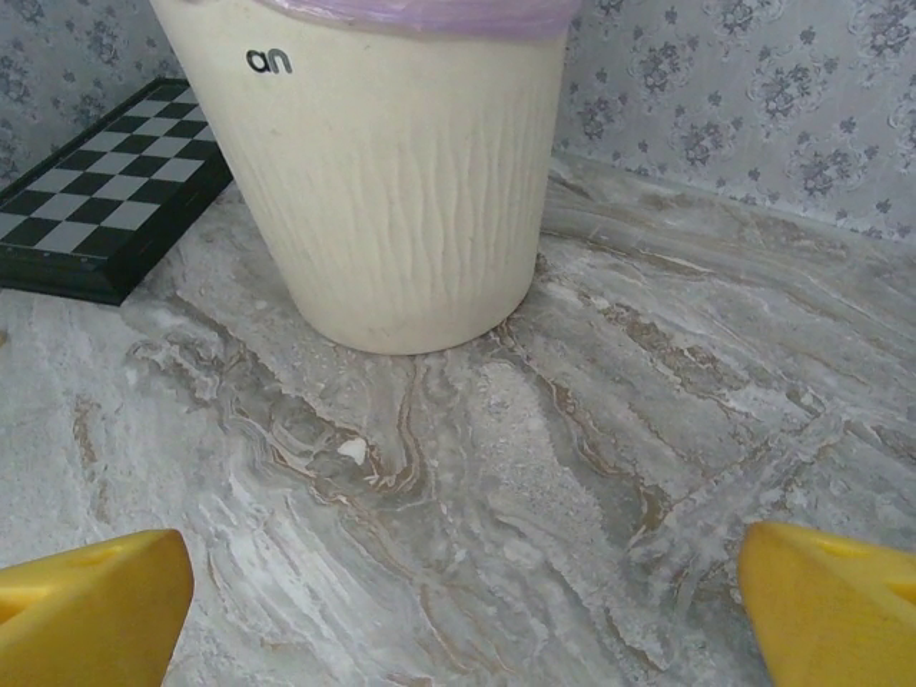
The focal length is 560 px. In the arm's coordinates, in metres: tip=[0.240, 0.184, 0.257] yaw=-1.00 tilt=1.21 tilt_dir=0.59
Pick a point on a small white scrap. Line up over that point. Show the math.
Small white scrap: at (354, 450)
Going straight down, the gripper lands: below the picture
Gap right in the picture ≈ -0.088 m
Gap up in the picture ≈ 0.179 m
Picture right, in the arm's axes = (cos(yaw), sin(yaw)) = (cos(-1.00), sin(-1.00)) = (0.540, -0.841)
Picture up, in the arm's axes = (-sin(yaw), cos(yaw)) = (0.841, 0.540)
Move = gap right × picture right + gap up × picture up = -0.088 × (0.540, -0.841) + 0.179 × (0.841, 0.540) = (0.103, 0.171) m
Target = tip + move = (0.240, 0.184) + (0.103, 0.171) = (0.343, 0.355) m
Distance to move = √(0.103² + 0.171²) = 0.200 m
Lined up to begin with (within 0.02 m)? 0.200 ≥ 0.02, so no
